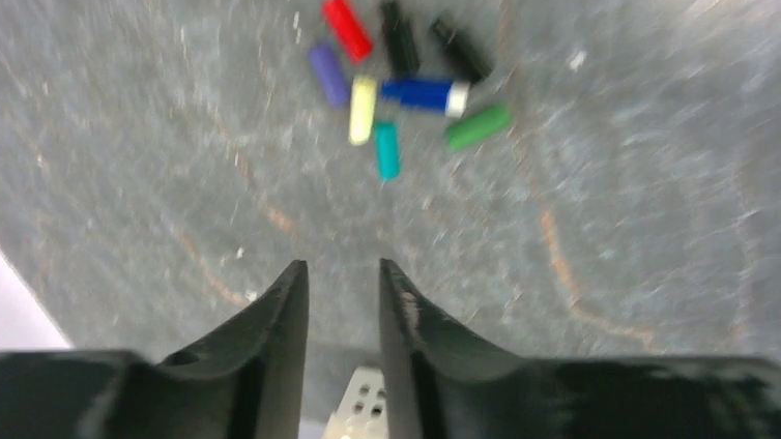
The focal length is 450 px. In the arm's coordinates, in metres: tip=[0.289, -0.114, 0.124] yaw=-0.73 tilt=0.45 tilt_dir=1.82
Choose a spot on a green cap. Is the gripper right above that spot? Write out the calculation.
Green cap: at (474, 127)
Where the gripper would land: (423, 127)
Gap right in the picture ≈ 0.027 m
Gap up in the picture ≈ 0.008 m
Picture right, in the arm's axes = (cos(yaw), sin(yaw)) = (cos(-0.73), sin(-0.73)) = (0.745, -0.667)
Picture up, in the arm's axes = (-sin(yaw), cos(yaw)) = (0.667, 0.745)
Move = gap right × picture right + gap up × picture up = 0.027 × (0.745, -0.667) + 0.008 × (0.667, 0.745) = (0.025, -0.012) m
New position = tip + move = (0.289, -0.114) + (0.025, -0.012) = (0.314, -0.126) m
Length of the move = √(0.025² + (-0.012)²) = 0.028 m
Lined up (within 0.02 m)? 0.028 ≥ 0.02, so no
